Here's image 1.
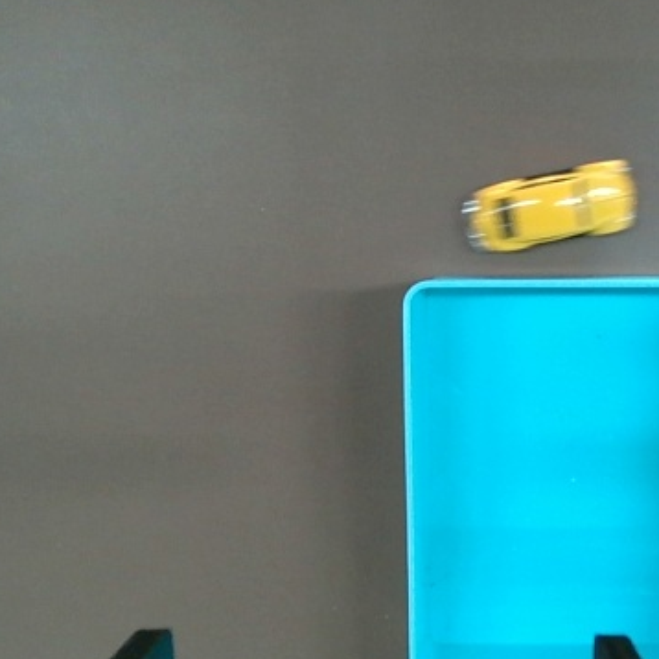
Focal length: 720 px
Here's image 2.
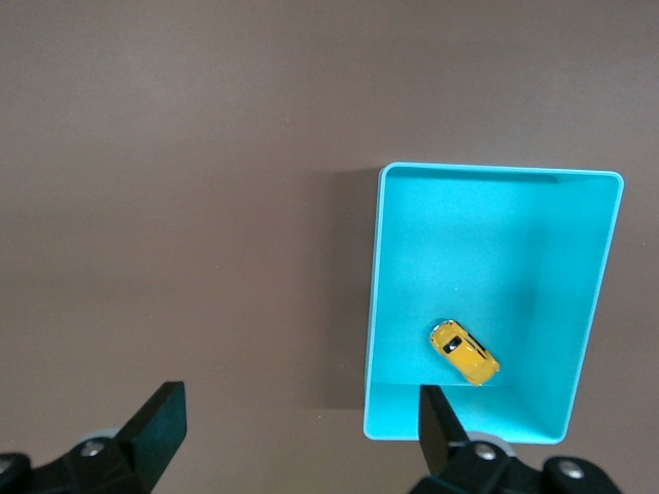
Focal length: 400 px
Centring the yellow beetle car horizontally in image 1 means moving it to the left.
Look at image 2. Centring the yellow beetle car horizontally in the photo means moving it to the left.
